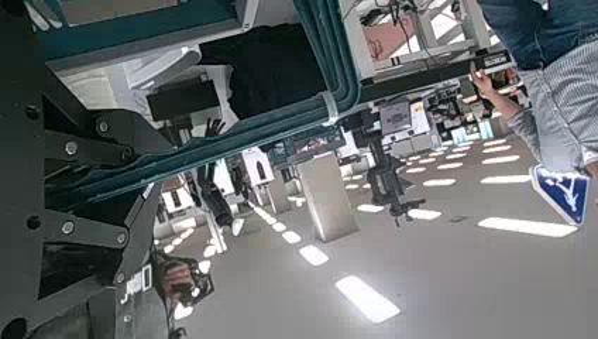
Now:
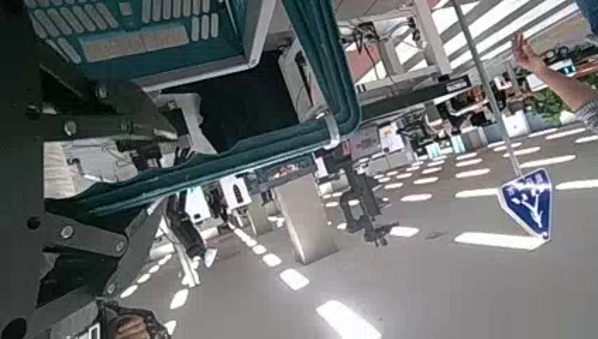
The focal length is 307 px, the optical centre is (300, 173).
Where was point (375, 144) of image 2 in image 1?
[405, 120]
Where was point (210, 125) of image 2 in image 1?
[239, 98]
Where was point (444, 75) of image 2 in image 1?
[483, 49]
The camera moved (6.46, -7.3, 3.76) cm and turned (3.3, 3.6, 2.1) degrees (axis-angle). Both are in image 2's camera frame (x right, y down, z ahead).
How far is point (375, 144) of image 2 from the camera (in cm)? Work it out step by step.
In image 1: (405, 120)
Lens distortion: small
Corrected for the turn = (405, 120) rotated by (-3.3, -3.6, -2.1) degrees = (381, 136)
Shift in y = 136 − 144 = -8 px, too small to triangulate
Estimated depth ≈ 223.8 cm
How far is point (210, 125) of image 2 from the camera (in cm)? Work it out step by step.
In image 1: (239, 98)
Lens distortion: small
Corrected for the turn = (239, 98) rotated by (-3.3, -3.6, -2.1) degrees = (217, 118)
Shift in x = 217 − 210 = 7 px, too small to triangulate
Estimated depth ≈ 278.4 cm
